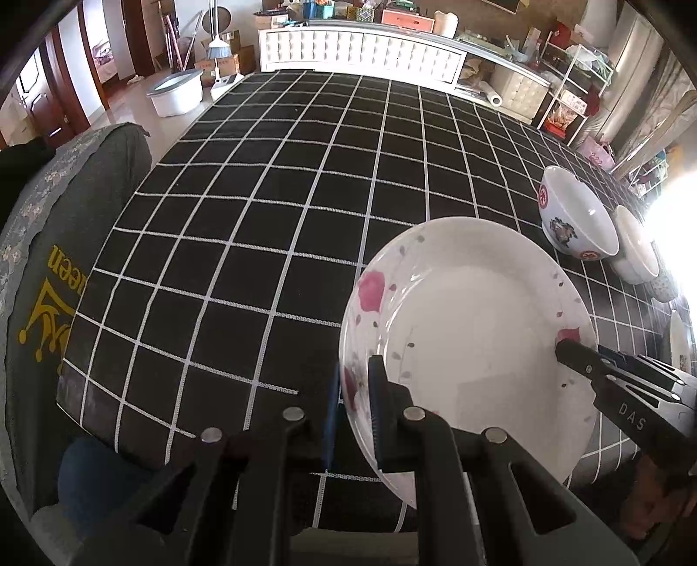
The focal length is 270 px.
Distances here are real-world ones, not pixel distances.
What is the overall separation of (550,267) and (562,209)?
7.2 cm

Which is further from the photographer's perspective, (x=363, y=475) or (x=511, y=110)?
(x=511, y=110)

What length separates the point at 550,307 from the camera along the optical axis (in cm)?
15.7

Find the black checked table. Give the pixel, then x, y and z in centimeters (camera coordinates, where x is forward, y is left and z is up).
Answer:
(283, 196), at (21.2, 5.9, 8.1)

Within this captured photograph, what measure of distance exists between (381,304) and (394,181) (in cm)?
14.2

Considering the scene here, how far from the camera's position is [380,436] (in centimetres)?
6.9

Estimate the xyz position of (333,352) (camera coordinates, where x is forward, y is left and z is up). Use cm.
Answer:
(16.2, 1.2, -3.7)

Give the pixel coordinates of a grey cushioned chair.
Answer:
[48, 270]

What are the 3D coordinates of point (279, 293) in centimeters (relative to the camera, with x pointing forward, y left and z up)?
(17.5, 4.9, -0.1)

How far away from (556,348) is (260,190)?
0.897 feet

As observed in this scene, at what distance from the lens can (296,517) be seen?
11.4 cm

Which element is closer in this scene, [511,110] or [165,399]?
[165,399]

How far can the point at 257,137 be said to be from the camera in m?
0.25

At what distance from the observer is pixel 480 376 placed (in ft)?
0.48

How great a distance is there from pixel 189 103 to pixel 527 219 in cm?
162.9

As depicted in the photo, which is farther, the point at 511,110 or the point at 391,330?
the point at 511,110

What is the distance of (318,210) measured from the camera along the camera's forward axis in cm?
20.8

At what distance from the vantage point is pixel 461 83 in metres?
1.17

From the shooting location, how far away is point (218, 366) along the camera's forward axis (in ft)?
0.49
